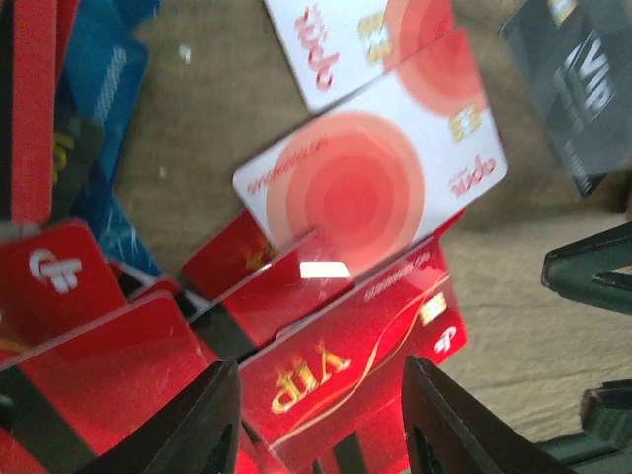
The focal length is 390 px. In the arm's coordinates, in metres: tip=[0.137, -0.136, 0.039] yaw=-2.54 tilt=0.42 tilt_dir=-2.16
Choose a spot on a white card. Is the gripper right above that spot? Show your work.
White card: at (375, 188)
Spot straight below the gripper: (287, 328)
Error right in the picture ≈ 0.032 m
Error up in the picture ≈ 0.041 m
Picture right, in the arm's axes = (cos(yaw), sin(yaw)) = (cos(-2.54), sin(-2.54)) = (-0.824, -0.566)
Picture up, in the arm's axes = (-sin(yaw), cos(yaw)) = (0.566, -0.824)
Move = error right × picture right + error up × picture up = 0.032 × (-0.824, -0.566) + 0.041 × (0.566, -0.824) = (-0.003, -0.052) m
Goal = tip + move = (0.137, -0.136) + (-0.003, -0.052) = (0.134, -0.188) m
Distance to move = √((-0.003)² + (-0.052)²) = 0.052 m
Lined up (within 0.02 m)? 0.052 ≥ 0.02, so no
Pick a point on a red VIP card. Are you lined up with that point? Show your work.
Red VIP card: at (346, 380)
Spot straight below the gripper: (287, 328)
Error right in the picture ≈ 0.021 m
Error up in the picture ≈ -0.026 m
Picture right, in the arm's axes = (cos(yaw), sin(yaw)) = (cos(-2.54), sin(-2.54)) = (-0.824, -0.566)
Picture up, in the arm's axes = (-sin(yaw), cos(yaw)) = (0.566, -0.824)
Move = error right × picture right + error up × picture up = 0.021 × (-0.824, -0.566) + (-0.026) × (0.566, -0.824) = (-0.032, 0.010) m
Goal = tip + move = (0.137, -0.136) + (-0.032, 0.010) = (0.105, -0.126) m
Distance to move = √((-0.032)² + 0.010²) = 0.034 m
Lined up (within 0.02 m)? 0.034 ≥ 0.02, so no
